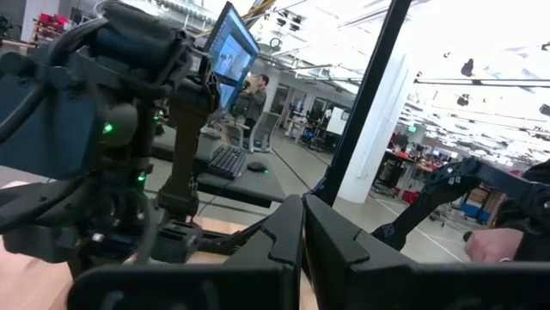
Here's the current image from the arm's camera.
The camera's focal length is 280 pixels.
**Straight-line distance, pixel column 369, row 177 to pixel column 288, row 30, in feet? No need to be exact. Tell me briefly.**
approx 10 ft

**What distance separates pixel column 520, row 75 from the camera, in feet? No need to be exact. Tell me briefly.**
13 ft, roughly.

**What's the as-the-crow-flies distance from pixel column 317, row 189 to pixel column 427, row 67, in feet? No need to be exact. Answer in a sentence.**
It's about 16 ft.

